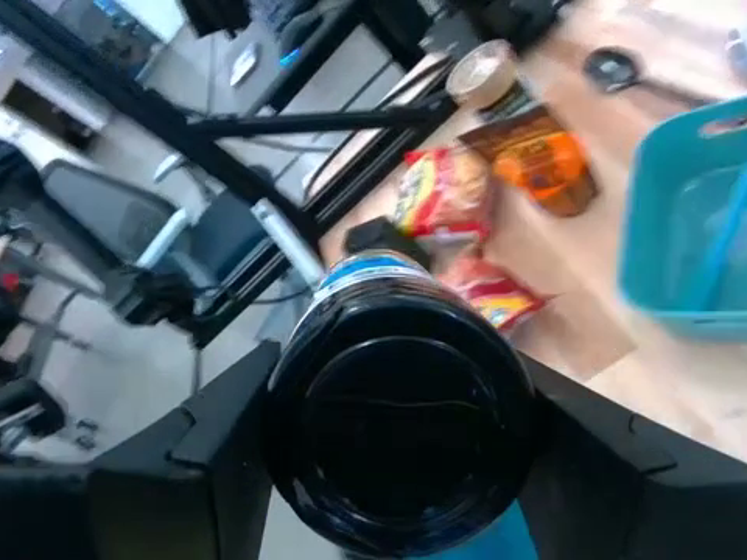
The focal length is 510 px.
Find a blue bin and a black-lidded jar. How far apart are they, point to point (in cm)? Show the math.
Blue bin: at (676, 156), depth: about 36.5 cm
Black-lidded jar: at (399, 428), depth: about 8.0 cm
Difference across the image: about 26.1 cm
Depth difference = 36.5 - 8.0 = 28.5 cm
Straight-line distance = sqrt(difference across the image^2 + depth difference^2) = sqrt(26.1^2 + 28.5^2) = 38.6 cm
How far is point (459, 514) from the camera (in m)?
0.082
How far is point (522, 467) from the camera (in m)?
0.081
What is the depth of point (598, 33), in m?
0.535
